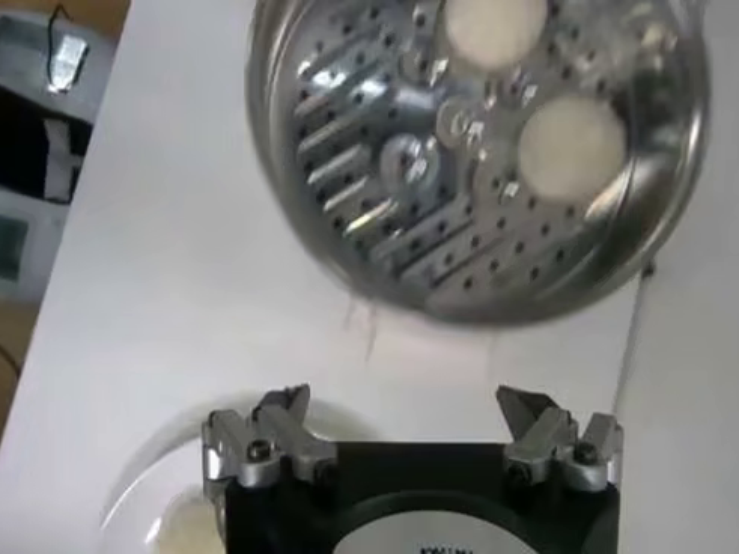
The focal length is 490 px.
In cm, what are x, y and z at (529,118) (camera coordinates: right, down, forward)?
(12.3, -12.2, 37.5)

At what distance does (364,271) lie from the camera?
359mm

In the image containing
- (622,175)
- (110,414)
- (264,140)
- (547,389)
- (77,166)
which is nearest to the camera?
(264,140)

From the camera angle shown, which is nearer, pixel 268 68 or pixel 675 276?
pixel 268 68

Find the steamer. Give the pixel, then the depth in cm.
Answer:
[348,181], 36.2 cm

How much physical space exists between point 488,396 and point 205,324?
0.299 m

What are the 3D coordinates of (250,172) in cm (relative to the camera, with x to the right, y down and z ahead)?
(-12.1, -10.6, 50.5)

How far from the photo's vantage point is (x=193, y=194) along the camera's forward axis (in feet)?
1.638

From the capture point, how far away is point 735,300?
545 mm

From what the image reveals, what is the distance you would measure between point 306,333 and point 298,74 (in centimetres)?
24.8

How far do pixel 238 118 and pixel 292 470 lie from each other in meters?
0.434

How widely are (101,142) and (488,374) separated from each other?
0.458 metres

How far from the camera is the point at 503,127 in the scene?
374mm

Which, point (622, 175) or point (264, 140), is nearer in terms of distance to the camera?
point (264, 140)

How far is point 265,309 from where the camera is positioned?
499 millimetres

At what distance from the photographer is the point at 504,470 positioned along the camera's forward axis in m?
0.151

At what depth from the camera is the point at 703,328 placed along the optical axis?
54.0 centimetres

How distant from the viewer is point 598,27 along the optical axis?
375 mm
